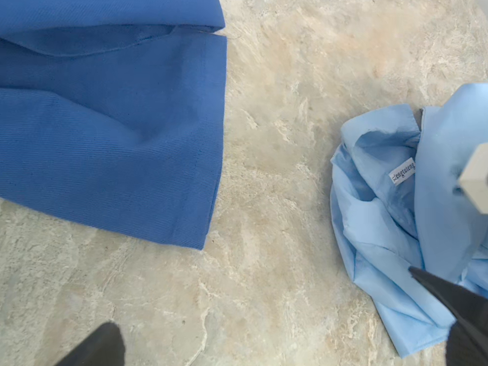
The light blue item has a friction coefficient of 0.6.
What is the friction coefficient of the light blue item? 0.6
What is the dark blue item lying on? a mottled beige, stone-like surface
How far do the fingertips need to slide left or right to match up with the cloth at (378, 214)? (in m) right 0.094
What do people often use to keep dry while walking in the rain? an umbrella
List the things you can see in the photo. dark blue cloth, light blue cloth with a white label, beige surface, black gripper tips, pale angular object at the right edge
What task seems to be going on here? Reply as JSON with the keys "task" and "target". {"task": "handling or picking up fabric", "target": "probably the crumpled light blue cloth"}
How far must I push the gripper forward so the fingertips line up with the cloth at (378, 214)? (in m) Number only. 0.200
